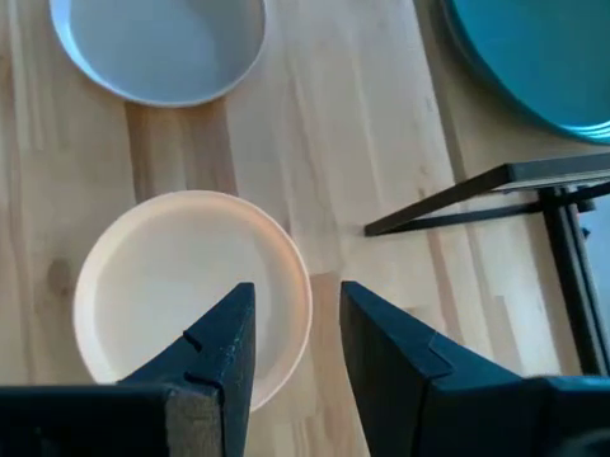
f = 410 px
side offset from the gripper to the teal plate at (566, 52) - Right: 19.2 cm
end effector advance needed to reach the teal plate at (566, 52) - 20.1 cm
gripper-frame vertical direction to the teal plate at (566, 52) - Up
